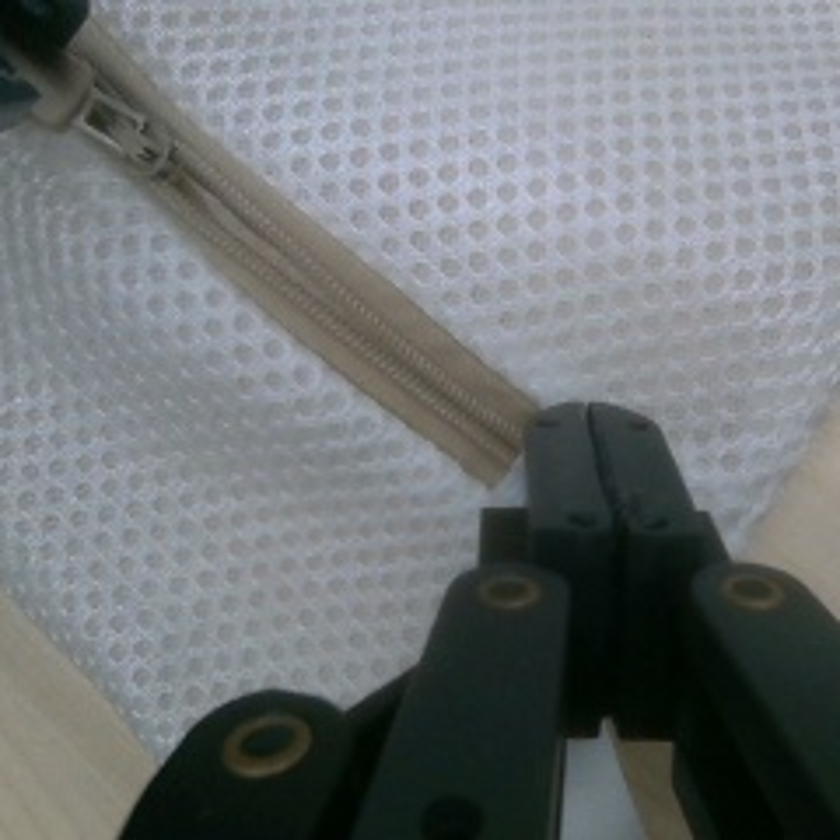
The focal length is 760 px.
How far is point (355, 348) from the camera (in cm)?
11.4
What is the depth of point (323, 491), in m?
0.104
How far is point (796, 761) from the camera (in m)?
0.048
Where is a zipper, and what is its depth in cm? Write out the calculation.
Location: (334, 302)
Edge pixels: (253, 296), (315, 225)
Apparent span = sqrt((315 - 253)**2 + (296 - 225)**2) = 94 px
Physical span ~ 1.5 cm
Distance from the camera = focal length * physical span / apparent span = 760 * 1.5 / 94 = 12.1 cm
